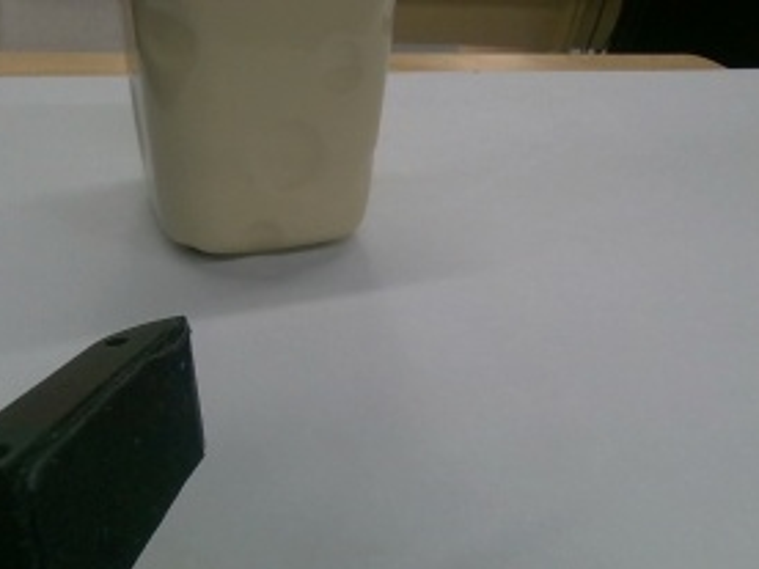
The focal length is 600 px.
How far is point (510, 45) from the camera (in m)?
1.837
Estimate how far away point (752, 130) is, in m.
0.470
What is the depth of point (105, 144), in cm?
28.7
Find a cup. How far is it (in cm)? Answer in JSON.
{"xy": [259, 122], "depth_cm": 19.6}
